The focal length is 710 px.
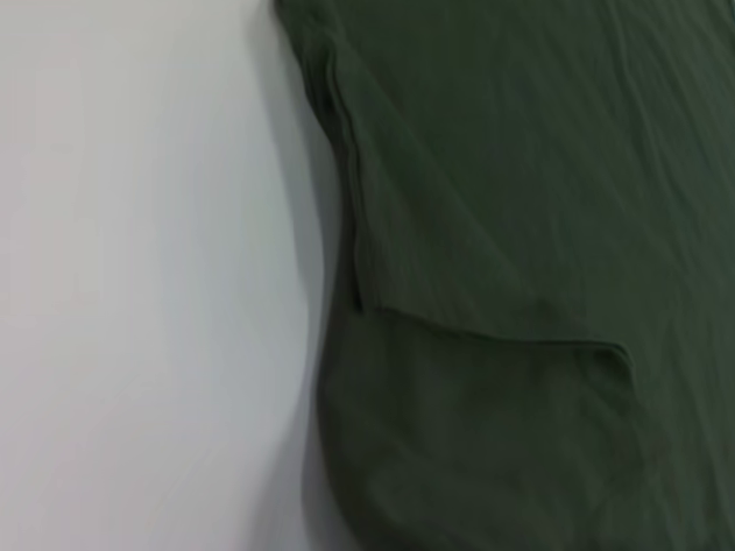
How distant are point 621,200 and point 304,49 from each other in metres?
0.198

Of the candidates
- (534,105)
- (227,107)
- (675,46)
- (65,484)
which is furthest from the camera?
(675,46)

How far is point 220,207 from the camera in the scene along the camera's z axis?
204 mm

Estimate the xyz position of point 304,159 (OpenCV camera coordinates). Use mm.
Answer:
(-21, -38, 234)

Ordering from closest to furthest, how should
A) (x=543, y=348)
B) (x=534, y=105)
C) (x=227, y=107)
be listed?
(x=227, y=107), (x=543, y=348), (x=534, y=105)

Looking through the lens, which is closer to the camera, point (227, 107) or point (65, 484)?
point (65, 484)

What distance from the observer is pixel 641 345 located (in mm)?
327

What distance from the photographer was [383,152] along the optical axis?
0.776 feet

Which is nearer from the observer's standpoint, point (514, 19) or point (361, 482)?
point (361, 482)

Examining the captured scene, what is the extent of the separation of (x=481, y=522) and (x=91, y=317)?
0.429 ft

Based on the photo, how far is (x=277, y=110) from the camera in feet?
0.765

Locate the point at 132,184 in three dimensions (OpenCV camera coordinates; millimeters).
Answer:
(-62, -24, 188)

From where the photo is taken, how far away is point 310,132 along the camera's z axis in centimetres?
24.0

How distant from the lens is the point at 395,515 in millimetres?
199

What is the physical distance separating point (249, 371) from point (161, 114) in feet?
0.253

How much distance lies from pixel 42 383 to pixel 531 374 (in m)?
0.167

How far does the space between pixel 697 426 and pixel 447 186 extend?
0.604 ft

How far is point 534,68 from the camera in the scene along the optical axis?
0.354 meters

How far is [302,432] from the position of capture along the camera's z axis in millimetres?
196

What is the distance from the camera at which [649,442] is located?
29.7 cm

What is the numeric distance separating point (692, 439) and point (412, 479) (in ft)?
0.614

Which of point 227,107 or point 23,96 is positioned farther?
point 227,107

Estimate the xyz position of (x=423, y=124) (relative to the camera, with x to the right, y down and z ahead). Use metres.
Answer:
(0.022, -0.059, 0.275)
